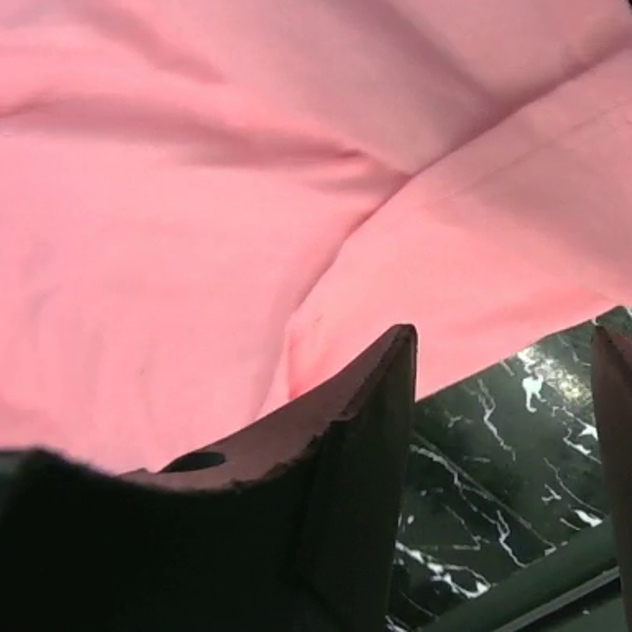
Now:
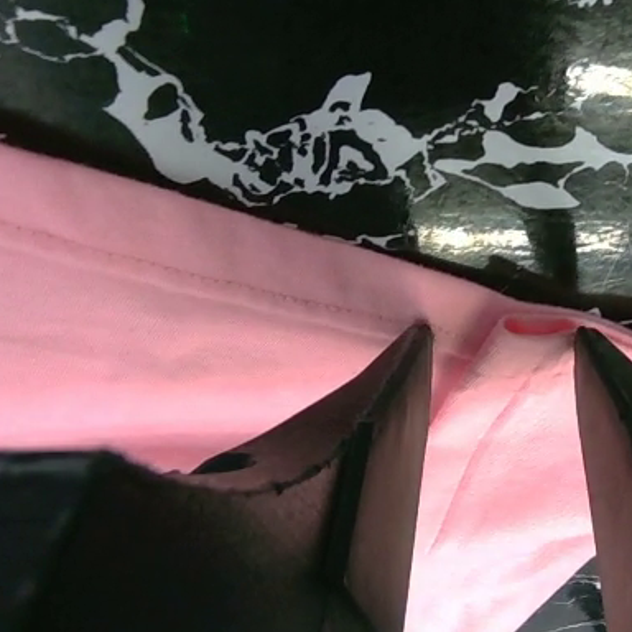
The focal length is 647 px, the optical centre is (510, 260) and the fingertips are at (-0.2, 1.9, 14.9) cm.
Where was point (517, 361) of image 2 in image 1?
[615, 87]
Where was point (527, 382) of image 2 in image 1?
[609, 110]
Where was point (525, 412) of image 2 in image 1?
[592, 136]
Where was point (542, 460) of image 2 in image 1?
[577, 189]
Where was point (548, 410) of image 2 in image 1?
[606, 148]
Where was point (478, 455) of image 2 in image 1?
[539, 148]
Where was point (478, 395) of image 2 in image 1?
[575, 95]
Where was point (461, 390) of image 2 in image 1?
[569, 80]
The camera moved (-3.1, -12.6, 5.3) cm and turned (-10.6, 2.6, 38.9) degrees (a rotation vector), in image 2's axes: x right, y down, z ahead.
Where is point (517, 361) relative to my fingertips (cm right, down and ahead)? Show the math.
In image 1: (615, 87)
Lens distortion: small
With the camera's turn undone = (615, 87) rotated by (10.6, -2.6, -38.9) degrees = (412, -61)
Shift in y = -61 - 361 = -422 px
Pixels from centre = -61 - 260 = -321 px
Depth = (focal length * move down - pixels from centre * move ahead) / shift = (647 * (-12.6) - (-321) * 5.3) / (-422) = (-8152.2 - (-1701.3)) / (-422) = -6450.9 / (-422) = 15.3 cm
Right of the camera = (x - centre x) * depth / focal length = (517 - 510) * 15.3 / 647 = 0.2 cm
Down from the camera = (y - centre y) * depth / focal length = (361 - 260) * 15.3 / 647 = 2.4 cm
Offset = (right, down, depth) - fingertips = (0.2, 2.4, 15.3) - (-0.2, 1.9, 14.9) = (0.4, 0.5, 0.4) cm
Is that point where the fingertips would close? yes
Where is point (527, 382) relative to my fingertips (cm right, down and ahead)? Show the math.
In image 1: (609, 110)
Lens distortion: small
With the camera's turn undone = (609, 110) rotated by (10.6, -2.6, -38.9) degrees = (423, -36)
Shift in y = -36 - 382 = -418 px
Pixels from centre = -36 - 260 = -296 px
Depth = (focal length * move down - pixels from centre * move ahead) / shift = (647 * (-12.6) - (-296) * 5.3) / (-418) = (-8152.2 - (-1568.8)) / (-418) = -6583.4 / (-418) = 15.7 cm
Right of the camera = (x - centre x) * depth / focal length = (527 - 510) * 15.7 / 647 = 0.4 cm
Down from the camera = (y - centre y) * depth / focal length = (382 - 260) * 15.7 / 647 = 3.0 cm
Offset = (right, down, depth) - fingertips = (0.4, 3.0, 15.7) - (-0.2, 1.9, 14.9) = (0.6, 1.1, 0.8) cm
Is that point where the fingertips would close? maybe
